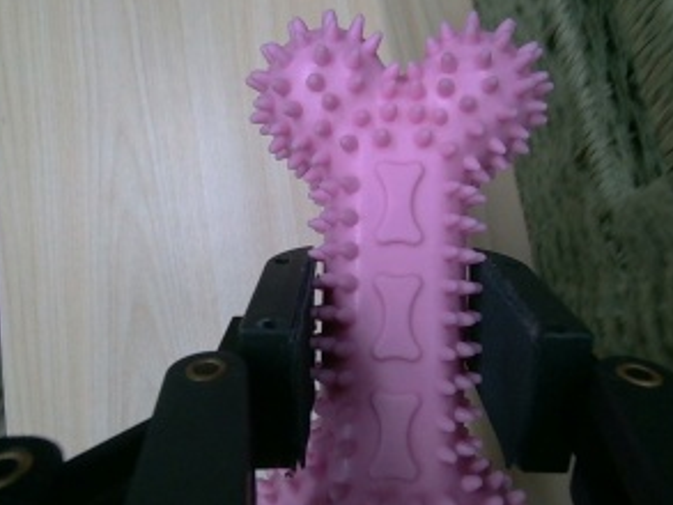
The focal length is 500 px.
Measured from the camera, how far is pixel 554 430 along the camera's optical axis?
0.231 feet

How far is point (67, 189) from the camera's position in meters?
0.240

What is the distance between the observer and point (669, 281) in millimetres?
200

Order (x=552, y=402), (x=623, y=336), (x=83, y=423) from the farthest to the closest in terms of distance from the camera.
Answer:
(x=83, y=423), (x=623, y=336), (x=552, y=402)

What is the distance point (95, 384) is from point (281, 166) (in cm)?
13.0

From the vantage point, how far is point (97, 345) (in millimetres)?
228

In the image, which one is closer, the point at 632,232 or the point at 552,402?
the point at 552,402

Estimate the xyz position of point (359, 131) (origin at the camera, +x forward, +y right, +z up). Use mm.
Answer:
(79, 4, 19)

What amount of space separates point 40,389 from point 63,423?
1.9 cm

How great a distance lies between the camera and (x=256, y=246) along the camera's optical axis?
22.6 cm

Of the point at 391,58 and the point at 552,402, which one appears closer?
the point at 552,402

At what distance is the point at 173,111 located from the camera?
23.9cm

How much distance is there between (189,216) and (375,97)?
0.170 metres

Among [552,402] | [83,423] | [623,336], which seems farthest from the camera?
[83,423]

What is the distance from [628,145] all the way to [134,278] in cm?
22.6

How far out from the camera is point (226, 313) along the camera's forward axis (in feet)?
0.734

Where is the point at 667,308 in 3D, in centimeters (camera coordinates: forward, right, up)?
(19.9, 13.3, -2.3)

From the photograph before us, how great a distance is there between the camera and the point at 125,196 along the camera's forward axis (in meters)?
0.236

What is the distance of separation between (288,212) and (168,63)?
97 mm

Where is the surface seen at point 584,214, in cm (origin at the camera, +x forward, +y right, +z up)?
(20.8, 10.4, 1.6)

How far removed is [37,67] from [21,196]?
6.6 cm

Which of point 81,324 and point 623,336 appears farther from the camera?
point 81,324

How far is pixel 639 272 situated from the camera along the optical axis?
0.203 m
